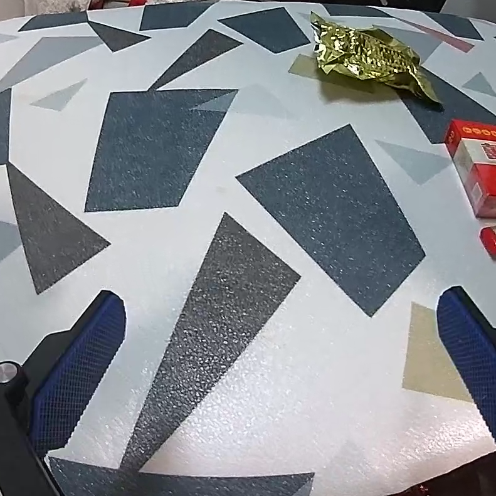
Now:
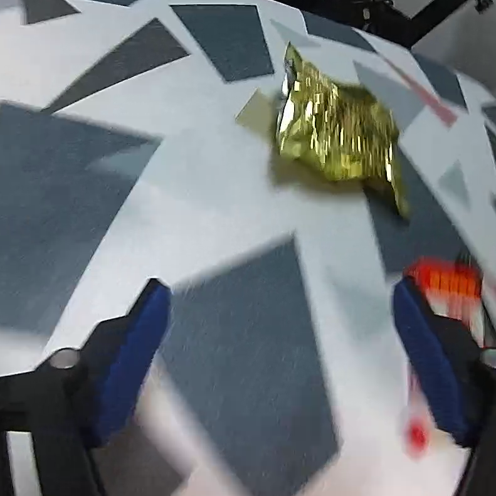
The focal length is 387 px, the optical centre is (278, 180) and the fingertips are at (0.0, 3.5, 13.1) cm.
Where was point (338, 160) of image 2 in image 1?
[368, 72]
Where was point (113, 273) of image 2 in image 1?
[220, 162]
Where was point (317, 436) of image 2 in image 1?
[403, 248]
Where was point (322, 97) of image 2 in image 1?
[344, 35]
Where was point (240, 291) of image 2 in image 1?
[315, 162]
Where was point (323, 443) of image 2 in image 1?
[410, 253]
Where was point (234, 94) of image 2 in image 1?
[284, 58]
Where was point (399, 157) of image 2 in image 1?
[424, 72]
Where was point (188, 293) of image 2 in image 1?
[277, 168]
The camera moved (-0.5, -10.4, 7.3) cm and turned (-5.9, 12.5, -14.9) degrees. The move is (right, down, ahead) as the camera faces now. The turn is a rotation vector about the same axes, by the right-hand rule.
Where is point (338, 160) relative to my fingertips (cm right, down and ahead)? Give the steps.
In image 1: (368, 72)
Lens distortion: small
Corrected for the turn = (368, 72) rotated by (5.9, -12.5, 14.9) degrees = (314, 49)
Disparity in y = 49 - 160 = -111 px
Pixels from centre = 49 - 180 = -131 px
Depth = (focal length * move down - pixels from centre * move ahead) / disparity = (387 * (-10.4) - (-131) * 7.3) / (-111) = (-4024.8 - (-956.3)) / (-111) = -3068.5 / (-111) = 27.6 cm
Right of the camera = (x - centre x) * depth / focal length = (338 - 278) * 27.6 / 387 = 4.3 cm
Down from the camera = (y - centre y) * depth / focal length = (160 - 180) * 27.6 / 387 = -1.4 cm
Offset = (right, down, depth) - fingertips = (4.3, -1.4, 27.6) - (0.0, 3.5, 13.1) = (4.3, -4.9, 14.5) cm
Is that point where the fingertips would close? no
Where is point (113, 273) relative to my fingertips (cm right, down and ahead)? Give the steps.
In image 1: (220, 162)
Lens distortion: noticeable, but triangulation still works here
Corrected for the turn = (220, 162) rotated by (5.9, -12.5, 14.9) degrees = (142, 93)
Disparity in y = 93 - 273 = -180 px
Pixels from centre = 93 - 180 = -87 px
Depth = (focal length * move down - pixels from centre * move ahead) / disparity = (387 * (-10.4) - (-87) * 7.3) / (-180) = (-4024.8 - (-635.1)) / (-180) = -3389.7 / (-180) = 18.8 cm
Right of the camera ~ -8.7 cm
Down from the camera ~ 5.0 cm
Offset = (right, down, depth) - fingertips = (-8.7, 5.0, 18.8) - (0.0, 3.5, 13.1) = (-8.7, 1.5, 5.7) cm
Is that point where the fingertips would close? no
